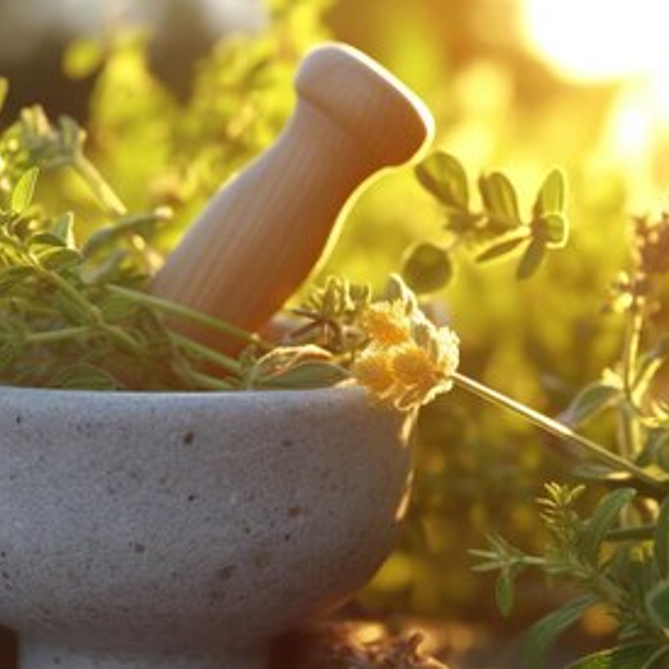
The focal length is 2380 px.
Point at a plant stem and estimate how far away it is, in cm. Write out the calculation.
Position in the image: (565, 433)
Endpoints: (452, 374), (665, 487)
Span in the image = √((665 - 452)² + (487 - 374)²) = 241 px
True span ≈ 6.0 cm
Depth = focal length · true span / span in the image = 2380 · 6.0 / 241 = 59.3 cm
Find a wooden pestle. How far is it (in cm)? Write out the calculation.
Position in the image: (291, 194)
Endpoints: (181, 333), (389, 74)
Span in the image = √((389 - 181)² + (333 - 74)²) = 332 px
True span ≈ 8.9 cm
Depth = focal length · true span / span in the image = 2380 · 8.9 / 332 = 63.8 cm
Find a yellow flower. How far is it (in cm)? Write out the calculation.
Position in the image: (406, 355)
Endpoints: (369, 308), (433, 396)
Span in the image = √((433 - 369)² + (396 - 308)²) = 109 px
True span ≈ 2.6 cm
Depth = focal length · true span / span in the image = 2380 · 2.6 / 109 = 56.8 cm
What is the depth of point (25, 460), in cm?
58.6
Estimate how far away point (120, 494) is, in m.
0.581
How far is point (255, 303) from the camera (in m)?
0.648
